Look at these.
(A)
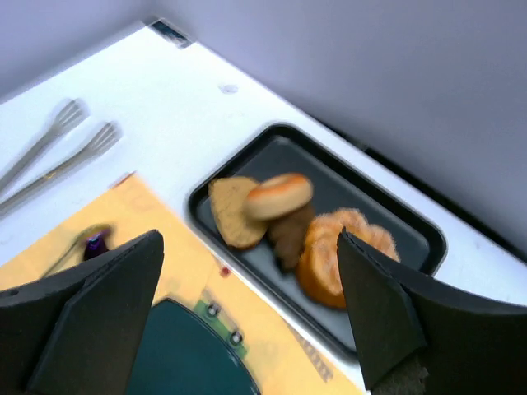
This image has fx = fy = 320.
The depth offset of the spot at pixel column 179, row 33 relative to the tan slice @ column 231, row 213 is 22.1 cm.
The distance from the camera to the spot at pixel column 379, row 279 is 9.8 cm.
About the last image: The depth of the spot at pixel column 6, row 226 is 47.1 cm.
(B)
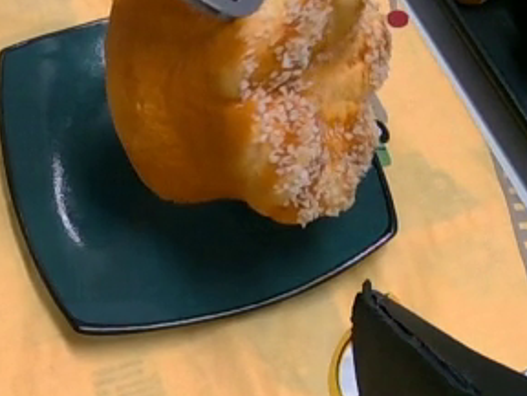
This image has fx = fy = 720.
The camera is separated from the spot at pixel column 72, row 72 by 38.3 cm.
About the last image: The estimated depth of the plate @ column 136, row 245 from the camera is 34.7 cm.
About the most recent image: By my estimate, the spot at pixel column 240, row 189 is 29.6 cm from the camera.
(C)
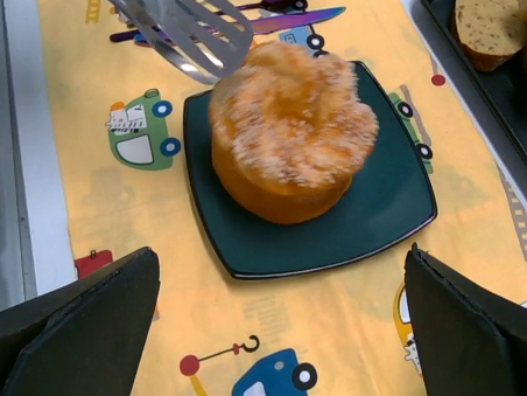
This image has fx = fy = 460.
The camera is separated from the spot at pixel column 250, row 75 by 32.1 cm.
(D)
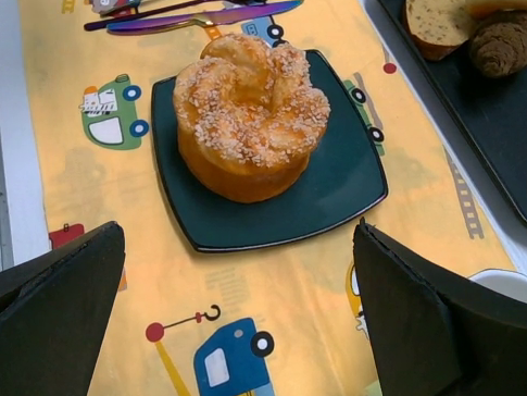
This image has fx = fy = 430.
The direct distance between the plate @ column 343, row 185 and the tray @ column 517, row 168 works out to 17.6 cm.
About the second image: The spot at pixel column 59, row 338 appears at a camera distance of 33.6 cm.
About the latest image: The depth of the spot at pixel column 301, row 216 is 34.9 cm.
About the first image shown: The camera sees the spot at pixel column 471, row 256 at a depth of 48.4 cm.
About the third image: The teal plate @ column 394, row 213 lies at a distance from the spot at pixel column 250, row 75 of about 15.0 cm.
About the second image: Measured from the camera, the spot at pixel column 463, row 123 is 42.7 cm away.
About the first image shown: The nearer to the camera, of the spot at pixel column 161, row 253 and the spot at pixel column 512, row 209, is the spot at pixel column 161, row 253.
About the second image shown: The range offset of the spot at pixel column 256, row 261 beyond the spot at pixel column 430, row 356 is 24.2 cm.
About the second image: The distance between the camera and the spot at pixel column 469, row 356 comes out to 10.9 cm.
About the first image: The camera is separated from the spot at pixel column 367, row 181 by 51.1 cm.
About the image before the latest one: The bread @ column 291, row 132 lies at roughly 30.9 cm from the camera.
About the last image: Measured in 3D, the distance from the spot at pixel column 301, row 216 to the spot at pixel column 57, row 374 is 26.4 cm.
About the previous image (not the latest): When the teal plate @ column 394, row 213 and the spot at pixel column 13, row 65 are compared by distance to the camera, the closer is the teal plate @ column 394, row 213.
